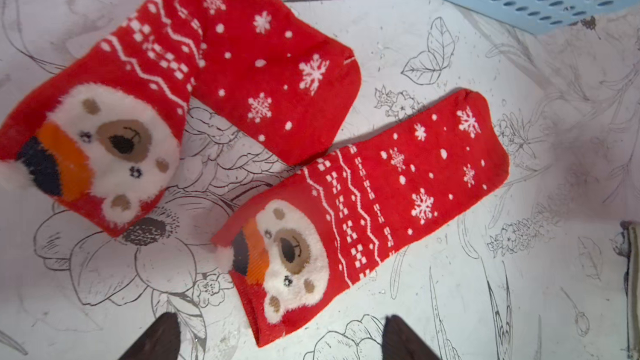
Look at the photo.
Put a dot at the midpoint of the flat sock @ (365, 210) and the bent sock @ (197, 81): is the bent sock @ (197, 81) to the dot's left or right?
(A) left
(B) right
A
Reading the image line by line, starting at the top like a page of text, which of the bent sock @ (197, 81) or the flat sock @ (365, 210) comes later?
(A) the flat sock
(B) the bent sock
A
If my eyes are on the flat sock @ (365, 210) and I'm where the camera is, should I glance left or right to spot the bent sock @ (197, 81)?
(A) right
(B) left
B
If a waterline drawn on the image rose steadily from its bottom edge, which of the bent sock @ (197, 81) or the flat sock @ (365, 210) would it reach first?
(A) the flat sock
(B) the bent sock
A
